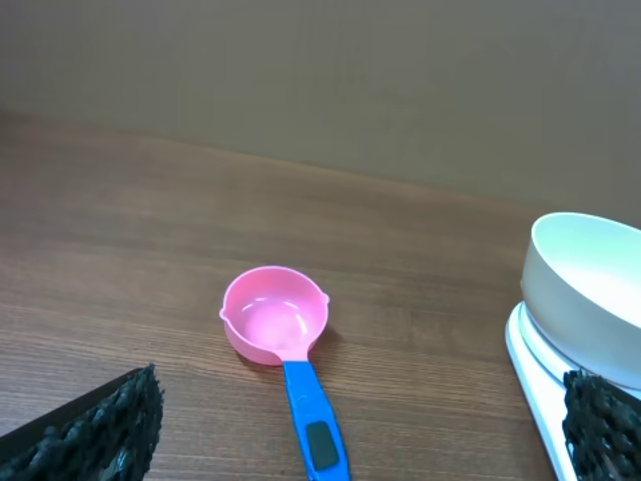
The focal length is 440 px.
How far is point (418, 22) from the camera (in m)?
0.522
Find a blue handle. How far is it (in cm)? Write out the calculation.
Pixel: (322, 446)
Endpoints: (296, 426), (335, 415)
Apparent size = sqrt((335 - 296)^2 + (426 - 415)^2) = 41 px
True size: about 2.4 cm
Depth = focal length * true size / apparent size = 440 * 2.4 / 41 = 25.8 cm
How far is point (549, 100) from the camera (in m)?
0.575
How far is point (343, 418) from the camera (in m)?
0.285
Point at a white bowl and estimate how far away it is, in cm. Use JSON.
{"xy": [625, 278], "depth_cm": 39.3}
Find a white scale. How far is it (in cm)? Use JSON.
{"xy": [541, 365], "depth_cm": 32.8}
